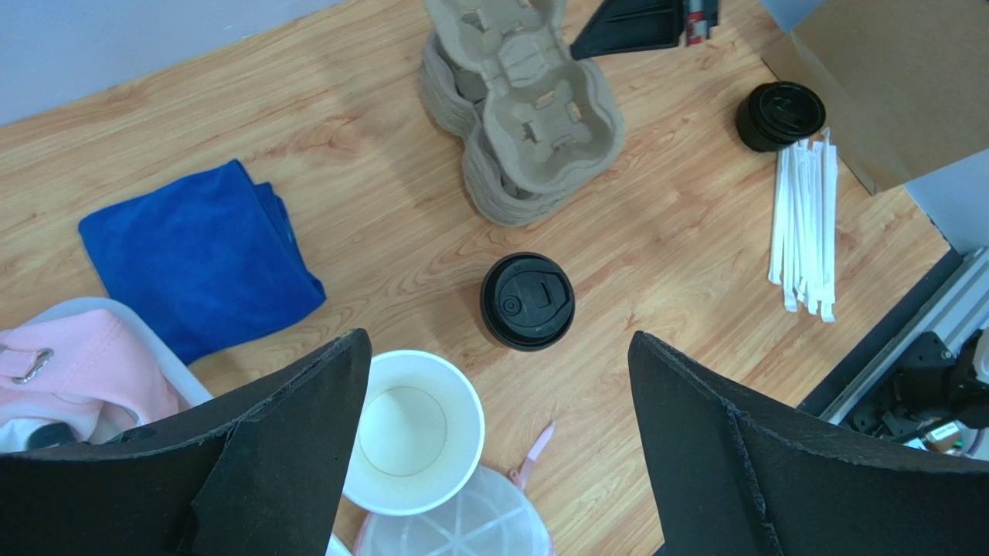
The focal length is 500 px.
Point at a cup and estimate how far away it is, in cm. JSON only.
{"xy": [420, 429], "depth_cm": 36.1}
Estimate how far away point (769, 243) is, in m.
0.652
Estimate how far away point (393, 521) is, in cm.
42.8
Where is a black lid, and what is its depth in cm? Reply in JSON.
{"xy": [527, 290], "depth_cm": 44.2}
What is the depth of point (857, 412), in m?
0.615
